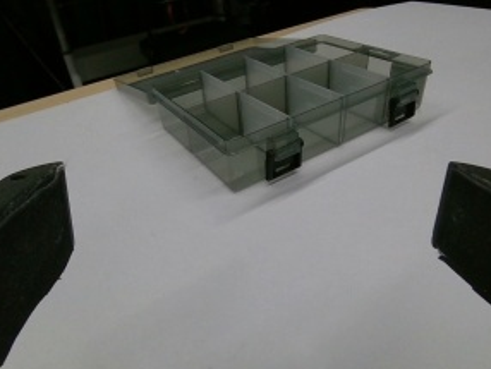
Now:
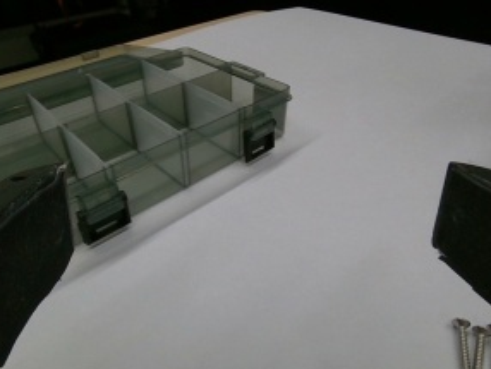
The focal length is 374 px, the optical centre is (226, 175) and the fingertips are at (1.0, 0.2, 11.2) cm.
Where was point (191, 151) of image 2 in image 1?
[348, 112]
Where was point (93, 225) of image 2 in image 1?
[278, 163]
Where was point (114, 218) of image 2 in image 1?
[288, 161]
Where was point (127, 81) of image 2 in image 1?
[273, 63]
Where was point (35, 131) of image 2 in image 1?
[202, 102]
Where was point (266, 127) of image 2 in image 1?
[410, 96]
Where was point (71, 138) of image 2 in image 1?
[248, 99]
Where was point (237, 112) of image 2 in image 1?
[385, 82]
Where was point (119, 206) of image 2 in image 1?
[296, 150]
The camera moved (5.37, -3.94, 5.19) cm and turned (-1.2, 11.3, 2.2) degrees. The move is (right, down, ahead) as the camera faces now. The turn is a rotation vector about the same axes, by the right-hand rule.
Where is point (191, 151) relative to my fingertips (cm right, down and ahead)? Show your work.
In image 1: (348, 112)
Lens distortion: small
With the camera's turn undone = (348, 112) rotated by (1.2, -11.3, -2.2) degrees = (268, 104)
Disparity in x = 268 - 191 = 77 px
Pixels from centre = 268 - 226 = 42 px
Depth = (focal length · move right - pixels from centre · move ahead) / disparity = (374 · 5.37 - 42 · 5.19) / 77 = (2008.38 - 217.98) / 77 = 1790.4 / 77 = 23.3 cm
Right of the camera = (x - centre x) · depth / focal length = (191 - 226) · 23.3 / 374 = -2.2 cm
Down from the camera = (y - centre y) · depth / focal length = (151 - 175) · 23.3 / 374 = -1.5 cm
From the fingertips = (right, down, depth) - fingertips = (-2.2, -1.5, 23.3) - (1.0, 0.2, 11.2) = (-3.2, -1.7, 12.1) cm
Would closing now pinch that exact spot? no
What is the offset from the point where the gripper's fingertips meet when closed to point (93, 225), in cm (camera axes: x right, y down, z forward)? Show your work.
In image 1: (278, 163)
Lens distortion: small
With the camera's turn undone = (278, 163) rotated by (1.2, -11.3, -2.2) degrees = (203, 155)
Disparity in x = 203 - 93 = 110 px
Pixels from centre = 203 - 226 = -23 px
Depth = (focal length · move right - pixels from centre · move ahead) / disparity = (374 · 5.37 - (-23) · 5.19) / 110 = (2008.38 - (-119.37)) / 110 = 2127.75 / 110 = 19.3 cm
Right of the camera = (x - centre x) · depth / focal length = (93 - 226) · 19.3 / 374 = -6.9 cm
Down from the camera = (y - centre y) · depth / focal length = (225 - 175) · 19.3 / 374 = 2.6 cm
From the fingertips = (right, down, depth) - fingertips = (-6.9, 2.6, 19.3) - (1.0, 0.2, 11.2) = (-7.9, 2.4, 8.1) cm
Would closing now pinch that exact spot? no
